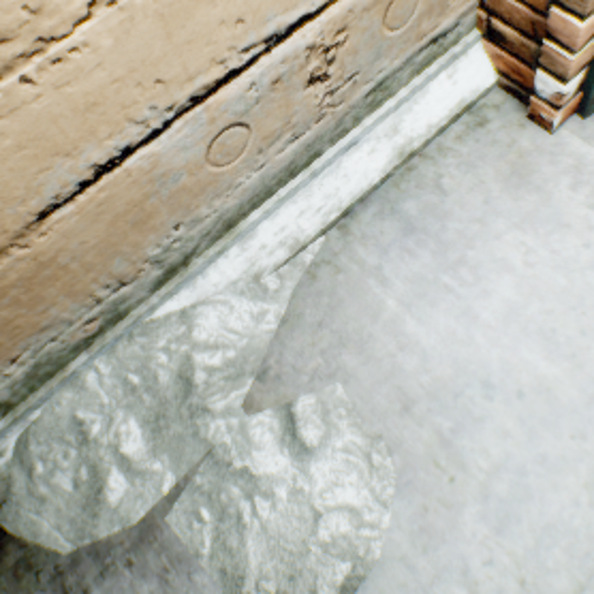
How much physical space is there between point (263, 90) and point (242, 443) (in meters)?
0.80

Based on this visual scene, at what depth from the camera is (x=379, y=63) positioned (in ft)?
5.13

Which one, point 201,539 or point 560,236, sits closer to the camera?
point 201,539

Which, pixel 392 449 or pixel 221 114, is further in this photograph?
pixel 392 449

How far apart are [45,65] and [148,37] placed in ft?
0.57

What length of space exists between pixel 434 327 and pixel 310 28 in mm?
771

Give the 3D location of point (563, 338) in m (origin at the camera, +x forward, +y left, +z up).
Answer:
(1.62, -0.61, -0.08)

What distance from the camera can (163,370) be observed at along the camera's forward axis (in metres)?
1.66

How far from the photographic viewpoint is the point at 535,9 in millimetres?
1525

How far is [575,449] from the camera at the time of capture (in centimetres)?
154

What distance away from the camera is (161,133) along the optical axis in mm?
1239

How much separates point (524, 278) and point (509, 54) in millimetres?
592

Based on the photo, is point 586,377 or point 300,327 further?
point 300,327

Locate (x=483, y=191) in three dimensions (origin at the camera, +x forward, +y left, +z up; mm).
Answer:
(1778, -491, 288)

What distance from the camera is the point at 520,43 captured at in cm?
166

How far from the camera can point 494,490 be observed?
1540 millimetres

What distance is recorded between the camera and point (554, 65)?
158 cm

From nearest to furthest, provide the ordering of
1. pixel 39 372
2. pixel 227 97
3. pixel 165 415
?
pixel 227 97 → pixel 39 372 → pixel 165 415

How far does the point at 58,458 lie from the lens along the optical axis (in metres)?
1.62

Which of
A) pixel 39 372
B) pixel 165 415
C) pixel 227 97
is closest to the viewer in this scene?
pixel 227 97

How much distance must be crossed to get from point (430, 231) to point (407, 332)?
0.90ft

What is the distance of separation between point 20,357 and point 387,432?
81cm

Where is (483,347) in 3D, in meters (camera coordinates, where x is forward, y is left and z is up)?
(1.64, -0.44, -0.10)
